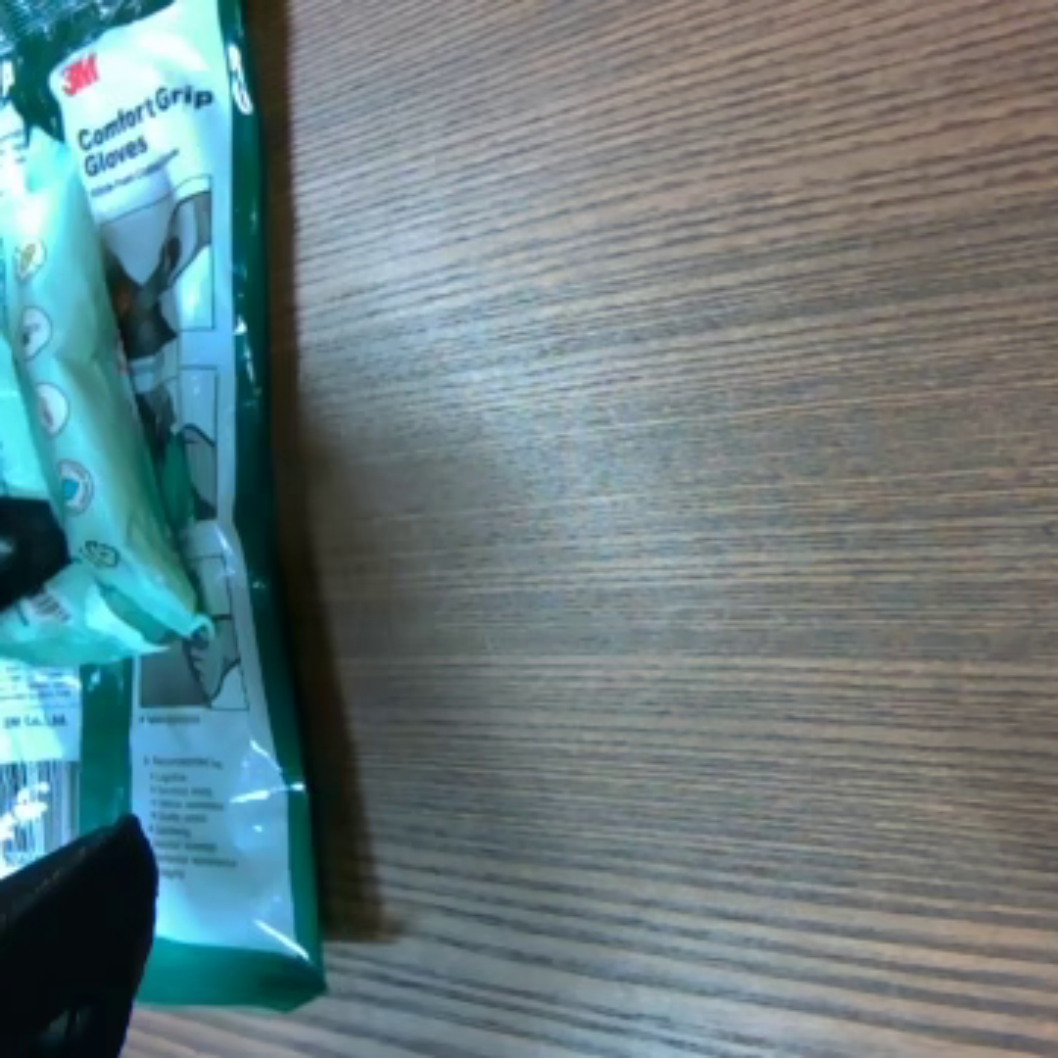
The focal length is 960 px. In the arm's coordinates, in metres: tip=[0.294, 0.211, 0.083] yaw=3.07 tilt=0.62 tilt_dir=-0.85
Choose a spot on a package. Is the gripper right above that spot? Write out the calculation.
Package: at (7, 327)
Going straight down, the gripper lands at: (841, 709)
Gap right in the image ≈ -0.199 m
Gap up in the image ≈ 0.083 m
Image right, in the arm's axes = (cos(yaw), sin(yaw)) = (cos(3.07), sin(3.07)) = (-0.997, 0.072)
Image up, in the arm's axes = (-sin(yaw), cos(yaw)) = (-0.072, -0.997)
Move = gap right * image right + gap up * image up = -0.199 * (-0.997, 0.072) + 0.083 * (-0.072, -0.997) = (0.192, -0.097) m
New position = tip + move = (0.294, 0.211) + (0.192, -0.097) = (0.486, 0.114) m
Distance to move = sqrt(0.192^2 + (-0.097)^2) = 0.215 m
Lined up (within 0.02 m)? 0.215 >= 0.02, so no
